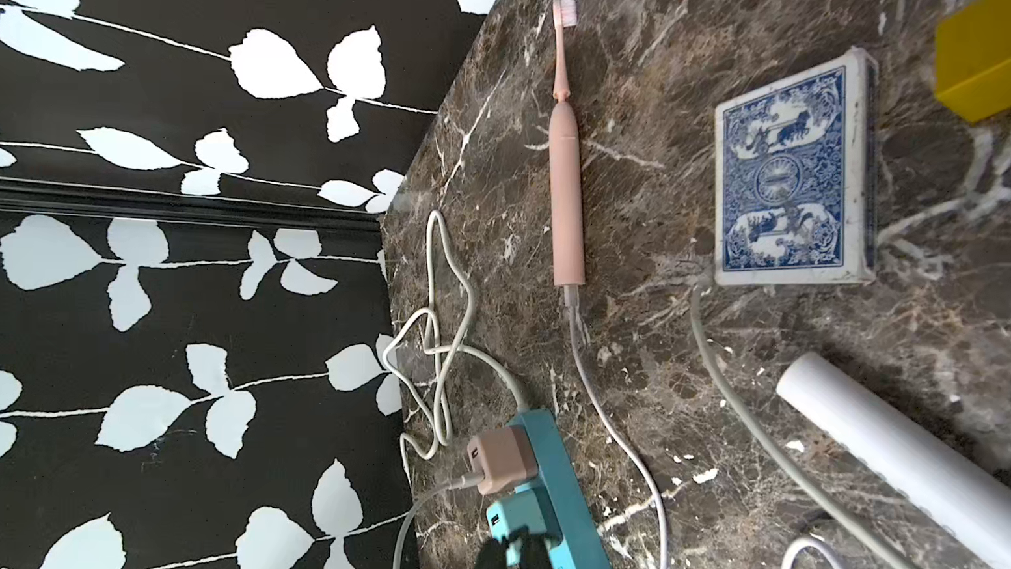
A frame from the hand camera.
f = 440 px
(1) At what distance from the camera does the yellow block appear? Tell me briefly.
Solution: Approximately 141 millimeters.
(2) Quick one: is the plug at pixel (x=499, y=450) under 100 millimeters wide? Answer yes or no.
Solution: Yes
